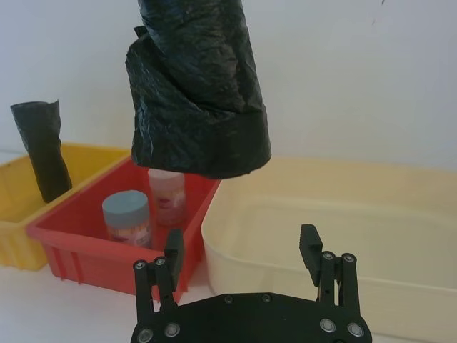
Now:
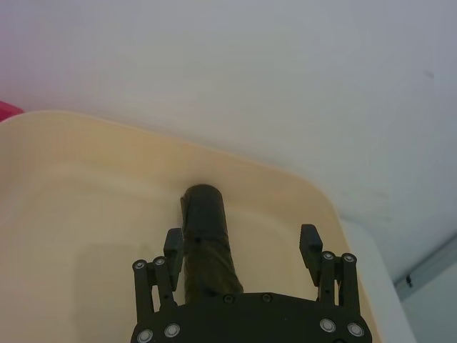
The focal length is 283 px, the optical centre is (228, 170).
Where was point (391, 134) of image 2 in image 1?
out of view
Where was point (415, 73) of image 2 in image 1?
out of view
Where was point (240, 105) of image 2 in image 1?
[373, 128]
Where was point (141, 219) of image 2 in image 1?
[320, 221]
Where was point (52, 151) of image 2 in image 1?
[247, 184]
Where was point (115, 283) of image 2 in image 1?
hidden
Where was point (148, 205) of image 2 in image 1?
[320, 213]
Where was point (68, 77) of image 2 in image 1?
hidden
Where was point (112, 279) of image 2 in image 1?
hidden
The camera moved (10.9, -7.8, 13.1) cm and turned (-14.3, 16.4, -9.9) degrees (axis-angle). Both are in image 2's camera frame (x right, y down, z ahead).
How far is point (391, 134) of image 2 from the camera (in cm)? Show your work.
Same point in image 1: out of view, so can't triangulate
Estimated depth ≈ 38.2 cm
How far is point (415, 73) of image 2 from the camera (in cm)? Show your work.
Same point in image 1: out of view, so can't triangulate
Estimated depth ≈ 33.5 cm
